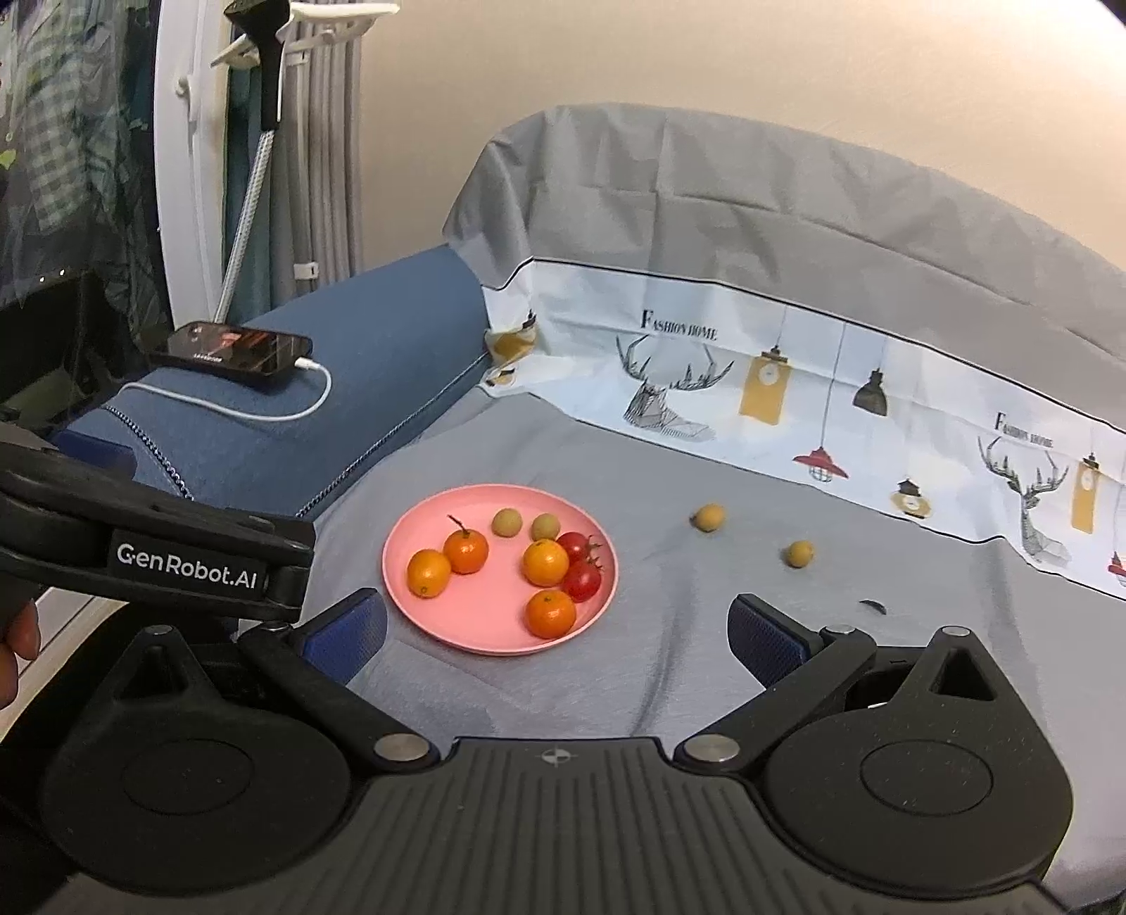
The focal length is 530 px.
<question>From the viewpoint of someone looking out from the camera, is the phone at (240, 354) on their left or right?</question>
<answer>Left</answer>
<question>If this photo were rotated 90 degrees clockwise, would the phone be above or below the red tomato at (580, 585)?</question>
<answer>Above</answer>
